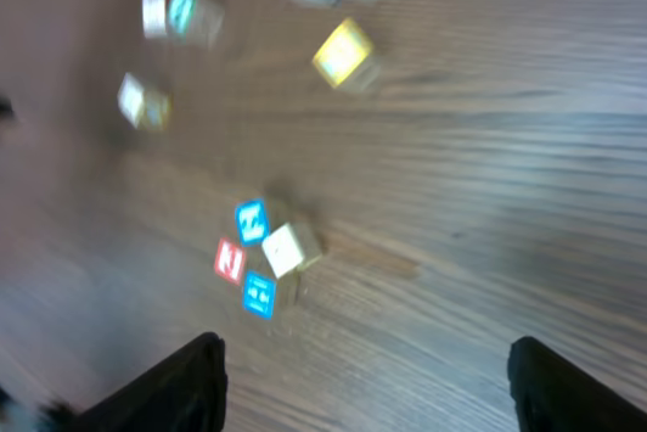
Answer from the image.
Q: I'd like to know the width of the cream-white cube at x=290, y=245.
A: 1.6 inches
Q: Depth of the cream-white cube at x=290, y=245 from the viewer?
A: 11.6 inches
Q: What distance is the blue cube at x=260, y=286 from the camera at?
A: 12.3 inches
